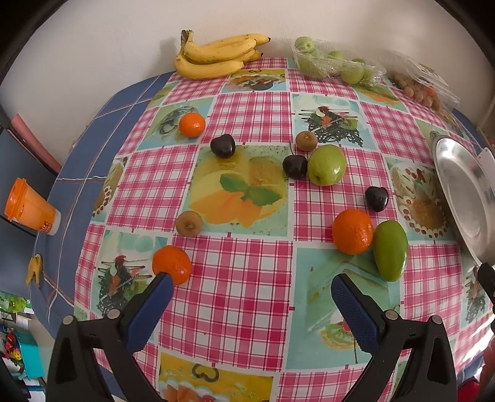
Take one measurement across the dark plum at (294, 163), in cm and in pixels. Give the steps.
True span ~ 2.7 cm
Edge pixels: (293, 179), (296, 154)
Apparent span = sqrt((296 - 293)**2 + (179 - 154)**2) = 25 px
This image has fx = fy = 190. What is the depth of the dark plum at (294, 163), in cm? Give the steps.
Depth = focal length * true span / apparent span = 190 * 2.7 / 25 = 20.5 cm
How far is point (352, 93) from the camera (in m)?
0.26
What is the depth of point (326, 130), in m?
0.23
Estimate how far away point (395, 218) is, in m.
0.17
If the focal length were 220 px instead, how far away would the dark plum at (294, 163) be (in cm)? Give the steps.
Depth = focal length * true span / apparent span = 220 * 2.7 / 25 = 23.8 cm
